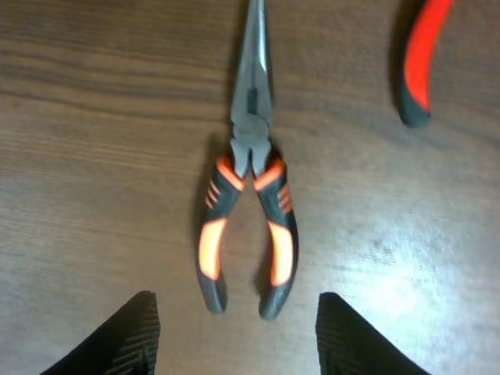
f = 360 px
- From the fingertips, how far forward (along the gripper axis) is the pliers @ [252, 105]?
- Approximately 9.0cm.
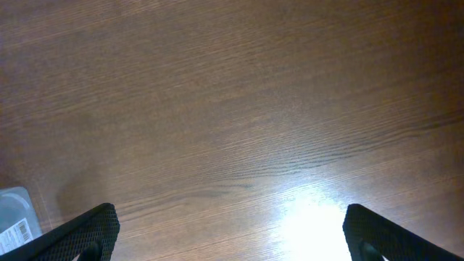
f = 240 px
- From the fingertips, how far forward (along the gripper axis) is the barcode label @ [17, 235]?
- Approximately 14.1cm.
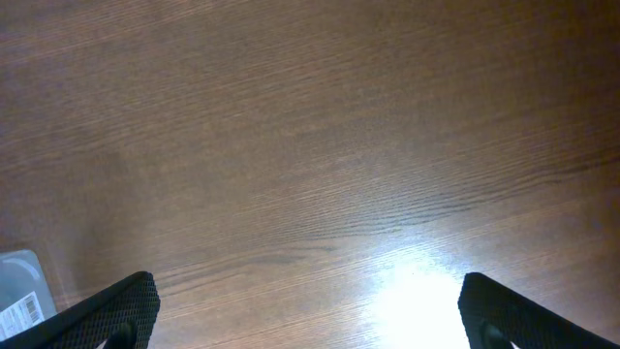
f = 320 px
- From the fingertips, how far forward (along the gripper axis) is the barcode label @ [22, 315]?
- Approximately 14.1cm.
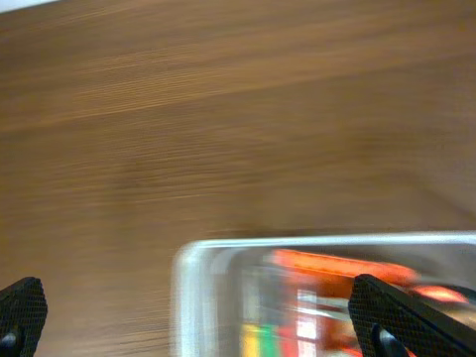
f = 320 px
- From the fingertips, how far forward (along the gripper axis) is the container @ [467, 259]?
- Approximately 17.3cm.
